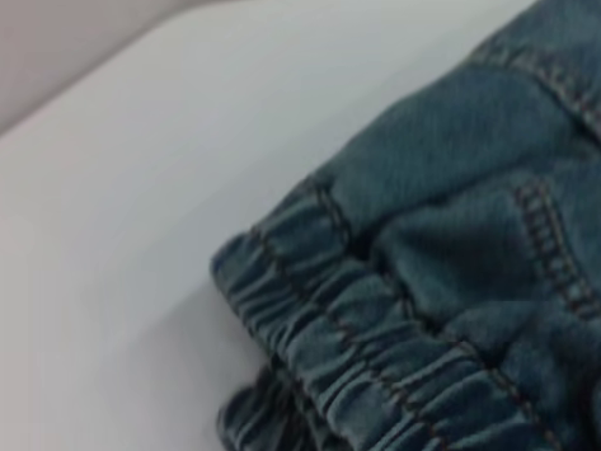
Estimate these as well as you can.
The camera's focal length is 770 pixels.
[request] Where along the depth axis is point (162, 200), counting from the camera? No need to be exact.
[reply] I'd estimate 299 millimetres.
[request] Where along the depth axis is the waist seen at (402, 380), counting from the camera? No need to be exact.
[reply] I'd estimate 216 millimetres.
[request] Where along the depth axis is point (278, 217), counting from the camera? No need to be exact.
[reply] I'd estimate 241 millimetres.
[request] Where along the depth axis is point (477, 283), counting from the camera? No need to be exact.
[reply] I'd estimate 233 millimetres.
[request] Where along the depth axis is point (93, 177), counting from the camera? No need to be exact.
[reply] I'd estimate 309 millimetres.
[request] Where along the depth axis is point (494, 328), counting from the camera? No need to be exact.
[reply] I'd estimate 224 millimetres.
